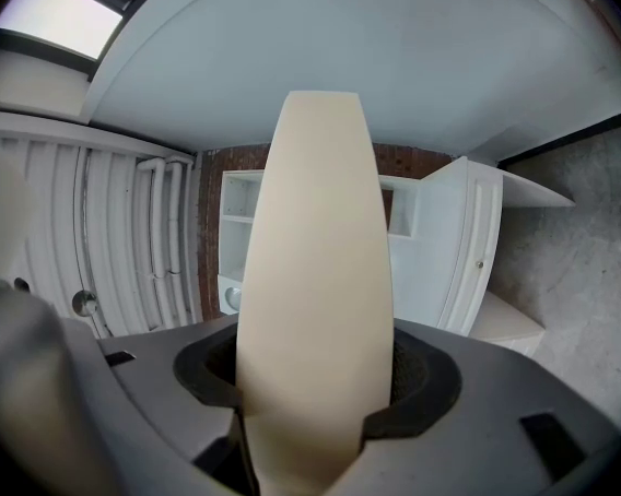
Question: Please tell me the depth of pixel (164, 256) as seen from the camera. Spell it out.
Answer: one hundred twenty-five centimetres

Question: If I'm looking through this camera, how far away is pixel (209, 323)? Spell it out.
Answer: eight centimetres

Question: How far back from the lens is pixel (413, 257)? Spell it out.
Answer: seventy-one centimetres

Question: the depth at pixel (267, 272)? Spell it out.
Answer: eight centimetres

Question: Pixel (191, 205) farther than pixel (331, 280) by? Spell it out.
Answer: one hundred forty-one centimetres

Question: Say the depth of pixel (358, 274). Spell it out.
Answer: eight centimetres

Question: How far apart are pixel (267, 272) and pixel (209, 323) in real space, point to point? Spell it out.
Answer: four centimetres

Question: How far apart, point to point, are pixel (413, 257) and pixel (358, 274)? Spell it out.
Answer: seventy-eight centimetres

